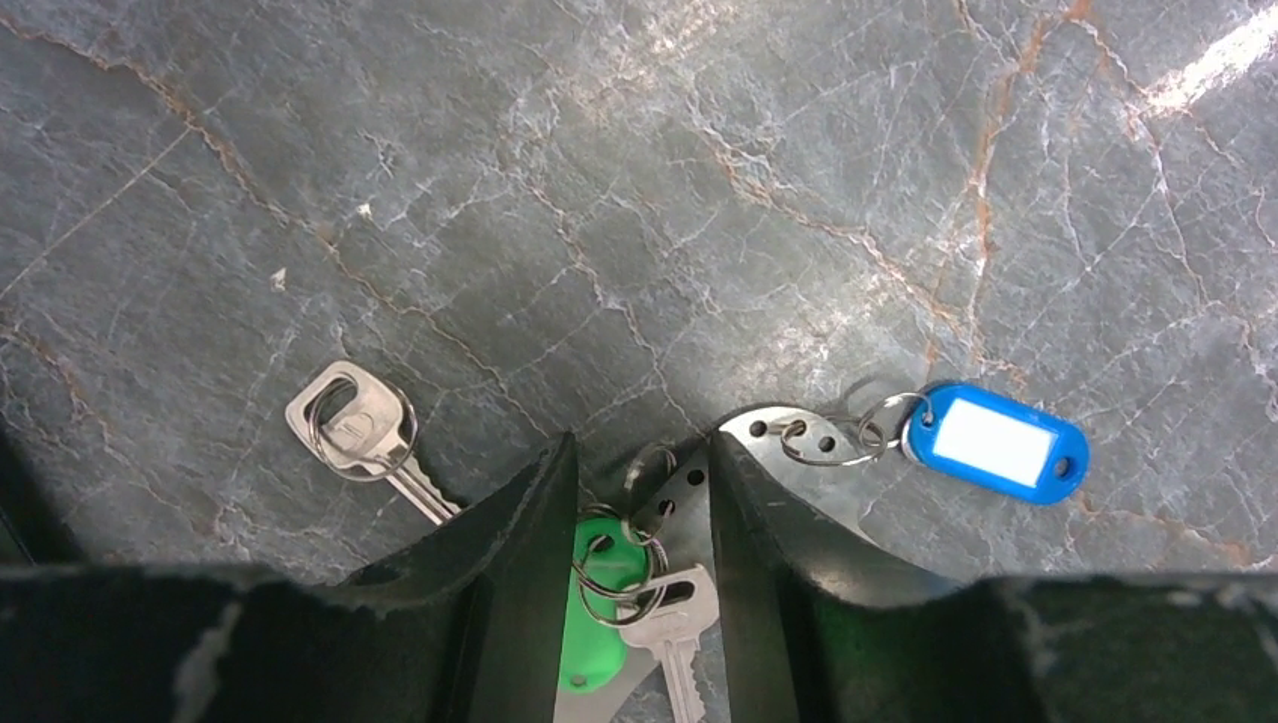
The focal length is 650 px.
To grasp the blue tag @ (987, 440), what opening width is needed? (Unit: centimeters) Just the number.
2.1
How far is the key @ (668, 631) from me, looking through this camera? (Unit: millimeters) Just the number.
163
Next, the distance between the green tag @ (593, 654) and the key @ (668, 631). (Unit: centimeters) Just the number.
2.0
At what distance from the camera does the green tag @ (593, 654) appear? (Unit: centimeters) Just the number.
15.4
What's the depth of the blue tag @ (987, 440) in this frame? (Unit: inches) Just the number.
6.1
